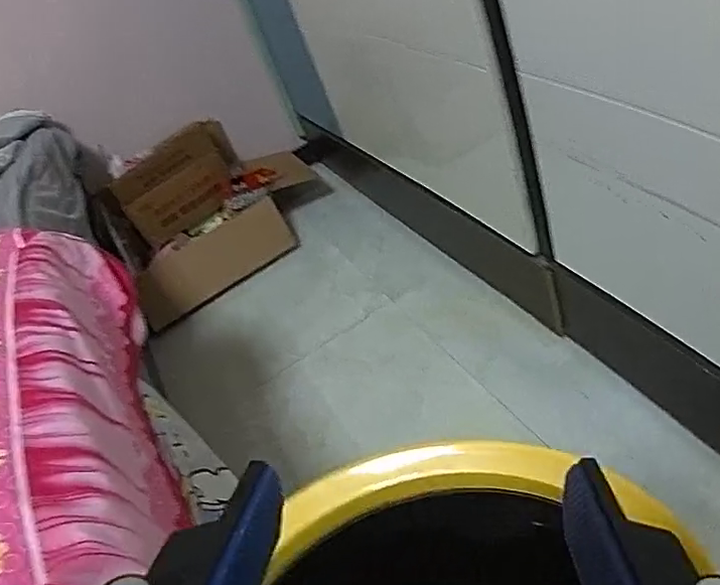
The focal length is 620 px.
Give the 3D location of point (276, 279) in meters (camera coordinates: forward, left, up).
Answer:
(1.522, 0.207, 0.033)

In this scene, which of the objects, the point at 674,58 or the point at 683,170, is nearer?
the point at 674,58

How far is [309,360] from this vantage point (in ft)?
4.12

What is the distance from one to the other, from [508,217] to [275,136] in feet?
3.46

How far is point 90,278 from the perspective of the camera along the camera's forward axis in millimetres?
783

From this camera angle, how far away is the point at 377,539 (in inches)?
13.15

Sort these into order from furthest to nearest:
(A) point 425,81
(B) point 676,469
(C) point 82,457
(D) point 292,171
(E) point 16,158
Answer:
1. (D) point 292,171
2. (E) point 16,158
3. (A) point 425,81
4. (B) point 676,469
5. (C) point 82,457

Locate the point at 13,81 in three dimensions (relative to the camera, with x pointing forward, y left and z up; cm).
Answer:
(142.6, 95.5, 57.4)

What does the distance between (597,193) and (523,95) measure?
0.524 feet

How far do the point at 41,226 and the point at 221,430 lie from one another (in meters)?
0.53

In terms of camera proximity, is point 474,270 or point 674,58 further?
point 474,270

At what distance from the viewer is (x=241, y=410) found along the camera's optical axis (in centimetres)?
121.6

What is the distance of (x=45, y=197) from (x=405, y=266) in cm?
78.8

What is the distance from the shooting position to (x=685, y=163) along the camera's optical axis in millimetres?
550

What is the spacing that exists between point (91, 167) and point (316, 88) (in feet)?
2.15

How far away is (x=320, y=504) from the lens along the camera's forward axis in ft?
1.06

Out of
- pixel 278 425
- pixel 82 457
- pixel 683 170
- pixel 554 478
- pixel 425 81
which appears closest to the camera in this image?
pixel 554 478

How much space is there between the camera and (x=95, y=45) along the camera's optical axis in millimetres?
1489

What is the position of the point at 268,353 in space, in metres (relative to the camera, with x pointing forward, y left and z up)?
(1.321, 0.198, -0.131)

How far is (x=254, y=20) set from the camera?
5.367 feet

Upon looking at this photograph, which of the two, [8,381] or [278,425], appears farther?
[278,425]

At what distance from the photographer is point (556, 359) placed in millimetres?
1031

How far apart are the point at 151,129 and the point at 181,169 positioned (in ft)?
0.98
